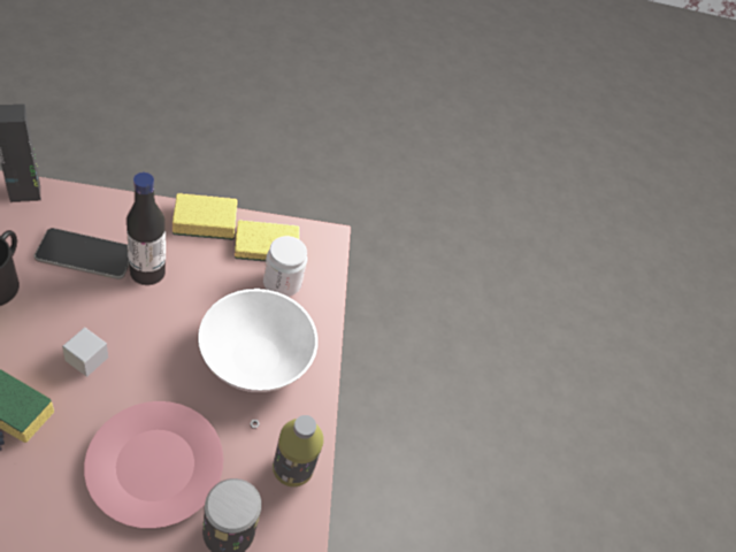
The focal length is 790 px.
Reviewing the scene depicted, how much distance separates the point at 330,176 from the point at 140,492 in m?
1.741

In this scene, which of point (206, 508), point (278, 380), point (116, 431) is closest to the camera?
point (206, 508)

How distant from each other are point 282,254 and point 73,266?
355mm

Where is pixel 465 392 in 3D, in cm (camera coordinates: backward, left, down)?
(-231.3, -28.4, 34.2)

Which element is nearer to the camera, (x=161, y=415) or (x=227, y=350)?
(x=161, y=415)

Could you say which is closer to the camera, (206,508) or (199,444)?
(206,508)

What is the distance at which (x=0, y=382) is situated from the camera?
115.3cm

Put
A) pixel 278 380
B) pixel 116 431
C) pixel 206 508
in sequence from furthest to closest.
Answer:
pixel 278 380, pixel 116 431, pixel 206 508

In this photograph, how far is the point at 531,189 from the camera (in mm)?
2891

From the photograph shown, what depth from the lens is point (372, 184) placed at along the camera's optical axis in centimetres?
274.9

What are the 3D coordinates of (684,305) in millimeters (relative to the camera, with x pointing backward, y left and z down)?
(-2691, -1079, 100)

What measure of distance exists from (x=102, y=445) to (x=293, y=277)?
0.404 meters

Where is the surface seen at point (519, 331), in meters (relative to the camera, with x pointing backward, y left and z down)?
(-2.486, -0.476, 0.175)

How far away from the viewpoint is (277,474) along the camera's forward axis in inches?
46.24

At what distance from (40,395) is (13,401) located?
0.038 m

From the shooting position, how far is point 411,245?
261.5 cm

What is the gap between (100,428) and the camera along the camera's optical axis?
3.825 feet

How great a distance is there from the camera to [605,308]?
2613 mm

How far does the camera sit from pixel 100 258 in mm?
1354

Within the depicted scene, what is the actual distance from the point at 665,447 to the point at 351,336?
983mm

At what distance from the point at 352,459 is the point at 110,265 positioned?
3.300ft

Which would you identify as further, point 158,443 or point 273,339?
point 273,339

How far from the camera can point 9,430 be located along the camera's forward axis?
3.732 ft
